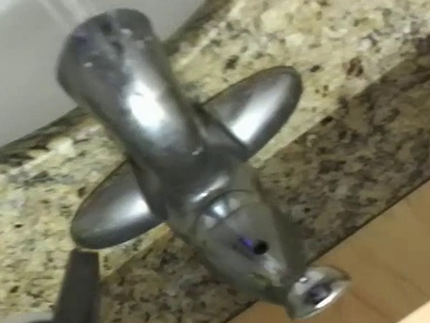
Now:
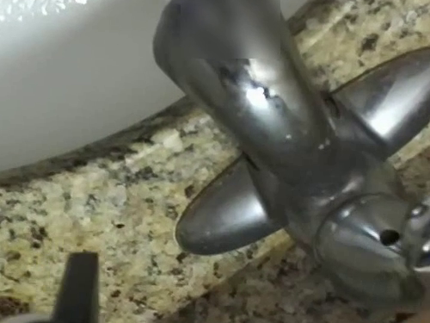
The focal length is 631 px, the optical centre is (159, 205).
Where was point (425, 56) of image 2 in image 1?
[276, 74]
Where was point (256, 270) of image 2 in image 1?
[141, 260]
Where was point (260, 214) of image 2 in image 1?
[144, 211]
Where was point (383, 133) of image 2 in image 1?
[245, 138]
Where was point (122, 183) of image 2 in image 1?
[21, 187]
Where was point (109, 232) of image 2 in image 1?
[9, 232]
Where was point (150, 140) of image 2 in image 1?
[45, 147]
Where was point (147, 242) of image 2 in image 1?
[43, 240]
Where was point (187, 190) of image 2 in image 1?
[80, 191]
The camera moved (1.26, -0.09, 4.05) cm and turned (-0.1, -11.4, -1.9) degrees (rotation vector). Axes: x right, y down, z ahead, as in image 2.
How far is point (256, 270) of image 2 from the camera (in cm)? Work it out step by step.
In image 1: (141, 260)
Lens distortion: small
Corrected for the turn = (141, 260) rotated by (0.1, 11.4, 1.9) degrees = (266, 261)
Disparity in x = 266 - 256 = 10 px
Pixels from centre = 266 - 159 = 107 px
Depth = (focal length * move right - pixels from centre * move ahead) / disparity = (631 * 1.26 - 107 * 4.05) / 10 = (795.06 - 433.35) / 10 = 361.71 / 10 = 36.2 cm
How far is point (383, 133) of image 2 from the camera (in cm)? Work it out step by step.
In image 1: (245, 138)
Lens distortion: small
Corrected for the turn = (245, 138) rotated by (0.1, 11.4, 1.9) degrees = (381, 139)
Disparity in y = 139 - 133 = 6 px, too small to triangulate
Depth by eye ≈ 30.6 cm
